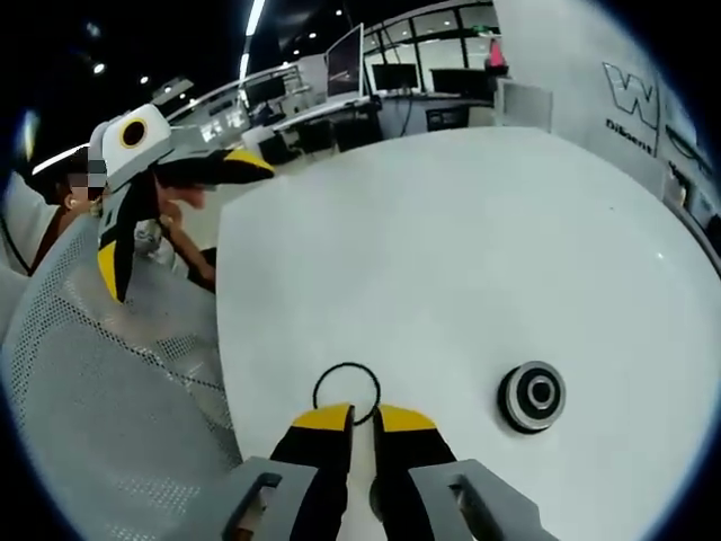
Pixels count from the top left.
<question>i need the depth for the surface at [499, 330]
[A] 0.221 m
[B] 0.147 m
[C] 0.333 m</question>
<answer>B</answer>
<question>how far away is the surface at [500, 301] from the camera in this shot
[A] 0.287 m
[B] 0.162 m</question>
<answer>B</answer>
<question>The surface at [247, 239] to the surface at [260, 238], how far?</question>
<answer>0.025 m</answer>
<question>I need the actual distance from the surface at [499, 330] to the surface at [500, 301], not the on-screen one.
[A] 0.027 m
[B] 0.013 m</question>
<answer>A</answer>
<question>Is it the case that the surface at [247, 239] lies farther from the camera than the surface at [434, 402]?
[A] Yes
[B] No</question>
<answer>A</answer>
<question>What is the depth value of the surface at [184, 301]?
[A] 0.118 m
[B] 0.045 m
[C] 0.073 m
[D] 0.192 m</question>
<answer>D</answer>
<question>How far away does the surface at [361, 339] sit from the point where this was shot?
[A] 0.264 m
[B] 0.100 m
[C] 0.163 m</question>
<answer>C</answer>
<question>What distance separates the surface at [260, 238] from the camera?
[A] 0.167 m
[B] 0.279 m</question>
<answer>B</answer>
